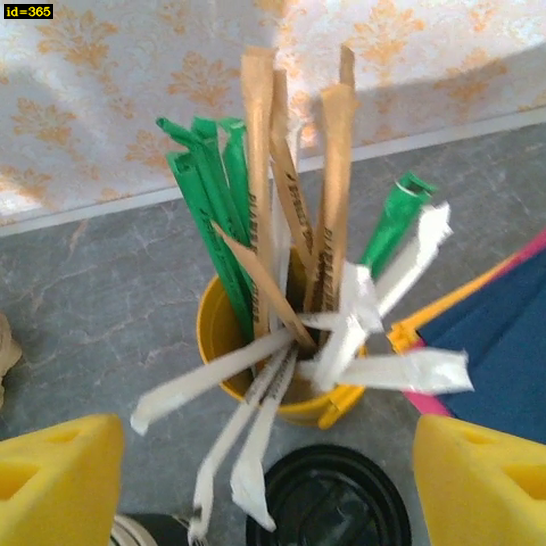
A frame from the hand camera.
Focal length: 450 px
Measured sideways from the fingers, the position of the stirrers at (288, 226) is 10 millimetres to the right.
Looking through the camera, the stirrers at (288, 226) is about 231 millimetres away.
